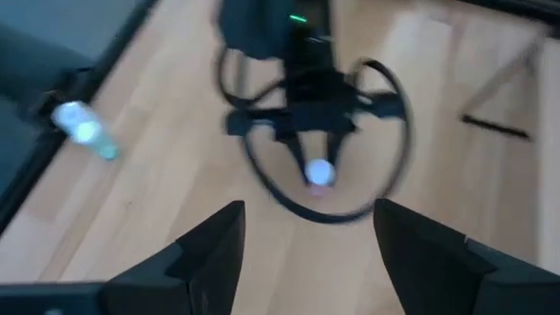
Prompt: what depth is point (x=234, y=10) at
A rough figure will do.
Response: 22 cm

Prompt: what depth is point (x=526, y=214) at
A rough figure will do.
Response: 38 cm

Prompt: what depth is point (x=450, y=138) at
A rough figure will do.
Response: 42 cm

